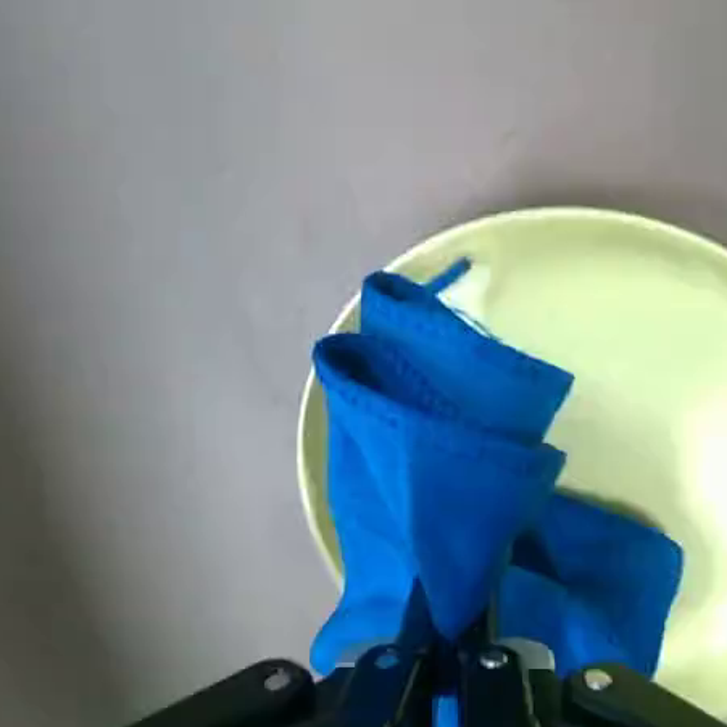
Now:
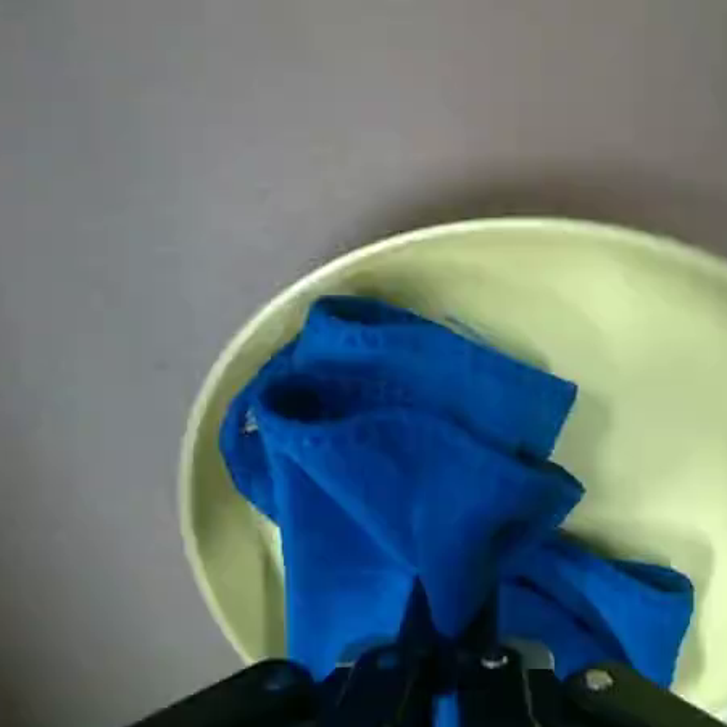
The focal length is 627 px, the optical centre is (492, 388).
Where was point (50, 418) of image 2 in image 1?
[173, 437]
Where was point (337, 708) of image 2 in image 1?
on the gripper
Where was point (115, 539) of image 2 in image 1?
[205, 536]
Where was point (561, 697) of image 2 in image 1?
on the gripper
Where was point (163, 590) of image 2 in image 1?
[235, 582]
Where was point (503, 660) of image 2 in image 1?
on the gripper
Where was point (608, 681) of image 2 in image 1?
on the gripper
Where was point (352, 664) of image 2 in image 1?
on the gripper
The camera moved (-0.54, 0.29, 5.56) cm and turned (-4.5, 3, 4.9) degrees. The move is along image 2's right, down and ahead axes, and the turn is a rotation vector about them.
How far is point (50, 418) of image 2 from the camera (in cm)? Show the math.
Match in image 1: (173, 437)
Lens distortion: small
Corrected for the turn = (173, 437) rotated by (4.5, -3, -4.9) degrees = (136, 418)
Disparity in x = 136 - 50 = 86 px
Pixels from centre = 136 - 492 = -356 px
Depth = (focal length * move right - pixels from centre * move ahead) / disparity = (627 * (-0.54) - (-356) * 5.56) / 86 = (-338.58 - (-1979.36)) / 86 = 1640.78 / 86 = 19.1 cm
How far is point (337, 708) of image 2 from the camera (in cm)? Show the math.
Match in image 1: it moves with the camera, so can't triangulate
Estimated depth ≈ 9.0 cm
